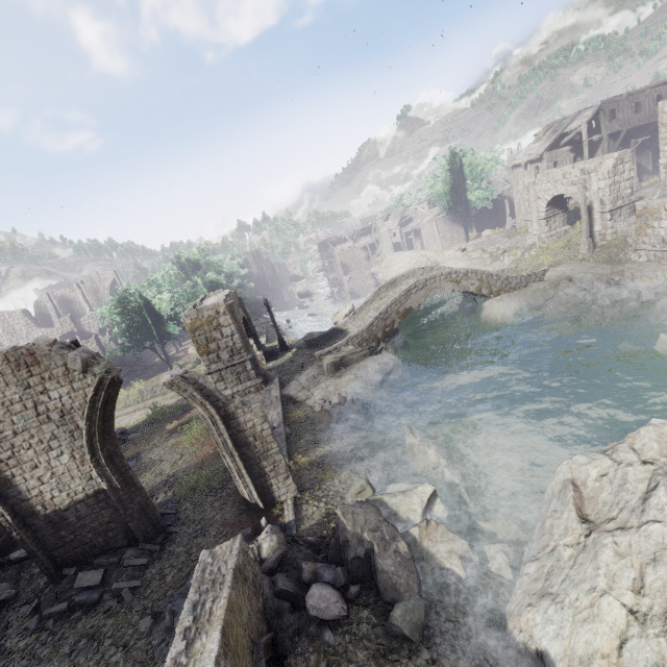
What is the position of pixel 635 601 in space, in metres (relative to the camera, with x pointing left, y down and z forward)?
(-4.93, 4.38, 5.45)

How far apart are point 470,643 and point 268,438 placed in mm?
7004

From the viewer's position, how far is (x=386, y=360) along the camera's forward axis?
22.1 metres

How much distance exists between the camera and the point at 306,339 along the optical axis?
2730cm

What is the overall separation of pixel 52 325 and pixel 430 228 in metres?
62.7

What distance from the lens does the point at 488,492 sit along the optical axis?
1163cm

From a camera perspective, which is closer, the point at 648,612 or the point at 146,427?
the point at 648,612

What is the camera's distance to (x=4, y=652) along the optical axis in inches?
331

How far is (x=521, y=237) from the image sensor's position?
36406mm

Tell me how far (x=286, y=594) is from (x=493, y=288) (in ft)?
81.0

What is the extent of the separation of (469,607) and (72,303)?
63.5 m

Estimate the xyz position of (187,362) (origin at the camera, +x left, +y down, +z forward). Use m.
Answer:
(15.07, 2.95, 34.31)

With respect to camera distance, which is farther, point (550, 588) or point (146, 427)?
point (146, 427)

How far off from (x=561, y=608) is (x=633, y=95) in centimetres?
4418

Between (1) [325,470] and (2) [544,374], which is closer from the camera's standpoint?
(1) [325,470]

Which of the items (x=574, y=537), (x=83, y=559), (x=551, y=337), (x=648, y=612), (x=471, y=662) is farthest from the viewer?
(x=551, y=337)

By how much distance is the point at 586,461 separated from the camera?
8914mm

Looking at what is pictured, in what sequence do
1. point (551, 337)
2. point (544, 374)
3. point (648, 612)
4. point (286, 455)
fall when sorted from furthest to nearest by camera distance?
point (551, 337), point (544, 374), point (286, 455), point (648, 612)

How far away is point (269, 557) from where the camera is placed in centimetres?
863

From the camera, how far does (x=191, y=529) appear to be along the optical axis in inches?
424

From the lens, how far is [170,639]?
750cm

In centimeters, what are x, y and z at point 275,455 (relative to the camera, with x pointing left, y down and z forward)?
(191, 405, 1104)

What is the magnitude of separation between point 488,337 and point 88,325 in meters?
49.4
